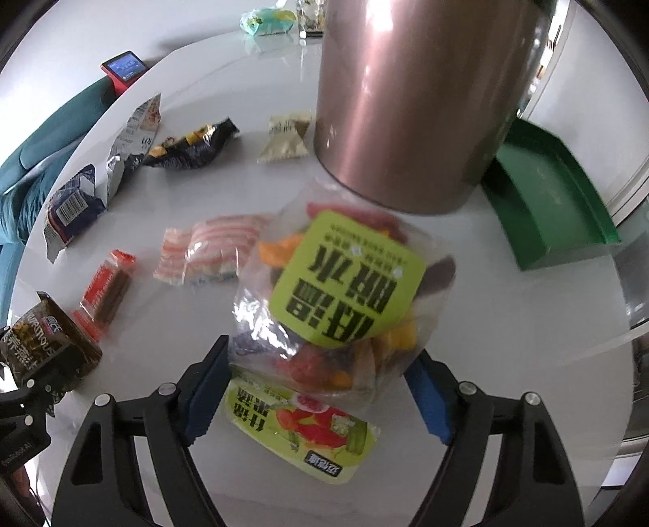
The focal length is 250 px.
The z-distance from the camera to the fruit-chip bag located at <345, 292> is 7.5 cm.
The distance of the spot at <369, 165> from the flat green sachet located at <300, 422> is about 14.4 cm.
Weighing the spot at <369, 165> against the copper kettle located at <414, 101> for camera distance, the nearer is the copper kettle located at <414, 101>.
The spot at <127, 283> appears at a camera distance of 13.3 cm.
The actual distance between the spot at <127, 283> and the copper kettle located at <414, 101> is close to 20.3 cm.
Of the flat green sachet located at <300, 422> and the spot at <284, 127>, the one nearer the lens is the flat green sachet located at <300, 422>.
